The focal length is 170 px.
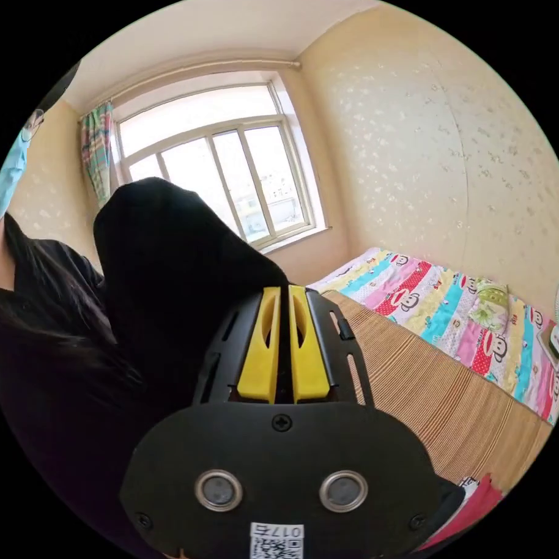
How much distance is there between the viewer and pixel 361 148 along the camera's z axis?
1.204 m

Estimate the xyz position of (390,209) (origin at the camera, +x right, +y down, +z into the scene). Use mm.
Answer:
(1011, -657, 1288)

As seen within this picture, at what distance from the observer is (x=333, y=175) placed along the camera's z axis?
65.88 inches

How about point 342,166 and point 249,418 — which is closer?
point 249,418

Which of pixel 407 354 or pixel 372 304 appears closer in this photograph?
pixel 407 354

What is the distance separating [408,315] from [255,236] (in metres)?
1.606

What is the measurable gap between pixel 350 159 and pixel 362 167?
16.6 cm

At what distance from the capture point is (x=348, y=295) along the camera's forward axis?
1.218 metres

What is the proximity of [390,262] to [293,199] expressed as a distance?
4.149 feet

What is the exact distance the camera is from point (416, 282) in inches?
40.59

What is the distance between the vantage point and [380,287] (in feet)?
3.770

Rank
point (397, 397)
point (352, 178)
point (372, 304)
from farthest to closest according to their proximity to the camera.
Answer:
point (352, 178)
point (372, 304)
point (397, 397)

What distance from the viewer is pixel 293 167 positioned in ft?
5.626

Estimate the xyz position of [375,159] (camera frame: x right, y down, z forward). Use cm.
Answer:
(84.5, -108.2, 114.9)

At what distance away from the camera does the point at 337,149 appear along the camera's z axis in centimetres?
143.9

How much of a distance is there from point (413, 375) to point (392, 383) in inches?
4.48

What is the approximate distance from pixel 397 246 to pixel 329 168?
1.114 meters

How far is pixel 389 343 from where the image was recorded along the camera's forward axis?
75.2 centimetres

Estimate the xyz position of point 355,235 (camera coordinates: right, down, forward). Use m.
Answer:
(0.882, -0.522, 1.840)

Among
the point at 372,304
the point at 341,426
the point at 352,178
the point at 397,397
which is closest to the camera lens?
the point at 341,426

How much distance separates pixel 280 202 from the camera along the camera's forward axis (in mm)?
1833

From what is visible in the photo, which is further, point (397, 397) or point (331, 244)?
point (331, 244)

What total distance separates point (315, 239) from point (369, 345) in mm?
1312
